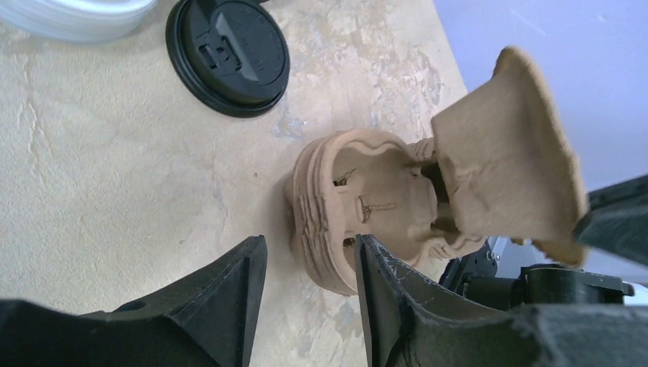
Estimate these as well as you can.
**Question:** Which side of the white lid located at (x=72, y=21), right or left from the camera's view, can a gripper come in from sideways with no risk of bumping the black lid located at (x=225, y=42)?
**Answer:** left

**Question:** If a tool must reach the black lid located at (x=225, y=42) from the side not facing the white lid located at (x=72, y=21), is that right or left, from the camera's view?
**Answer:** right

